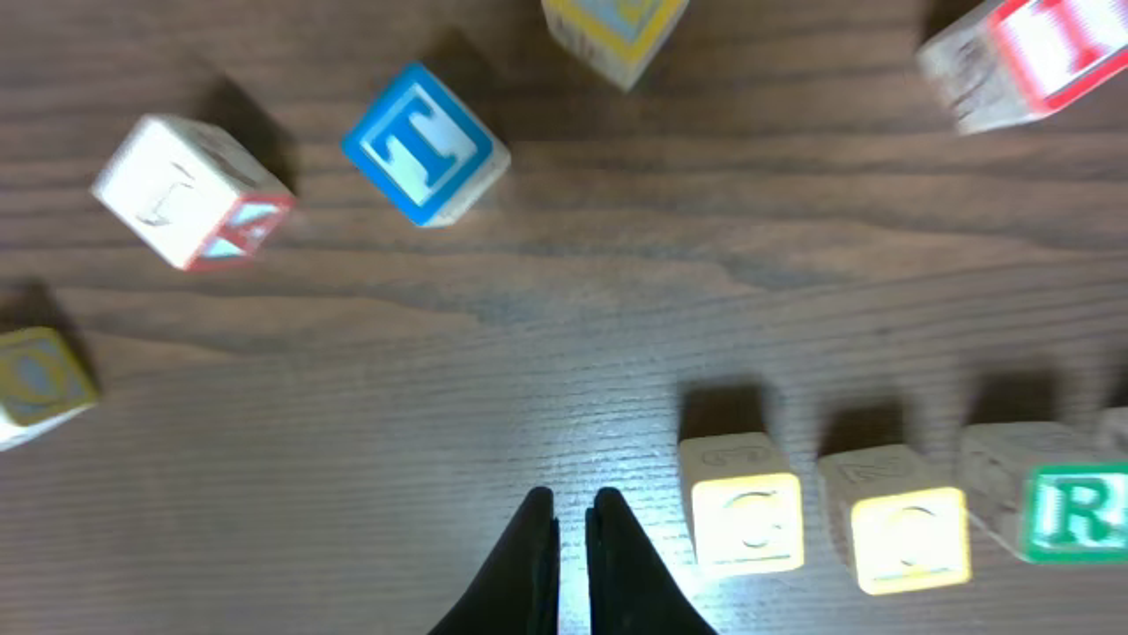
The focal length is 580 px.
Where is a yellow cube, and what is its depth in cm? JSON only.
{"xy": [742, 487], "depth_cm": 15.9}
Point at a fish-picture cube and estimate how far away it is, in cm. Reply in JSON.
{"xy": [420, 147], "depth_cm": 14.6}
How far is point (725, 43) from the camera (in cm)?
16.6
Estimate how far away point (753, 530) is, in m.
0.161
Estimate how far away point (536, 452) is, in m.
0.193
